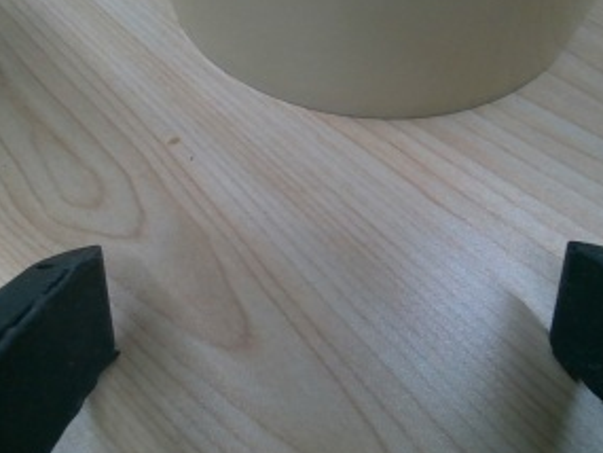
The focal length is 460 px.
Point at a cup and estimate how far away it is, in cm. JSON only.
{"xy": [356, 43], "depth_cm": 10.4}
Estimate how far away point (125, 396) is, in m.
0.091
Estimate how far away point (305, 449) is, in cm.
8.7
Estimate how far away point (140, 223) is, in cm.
10.8
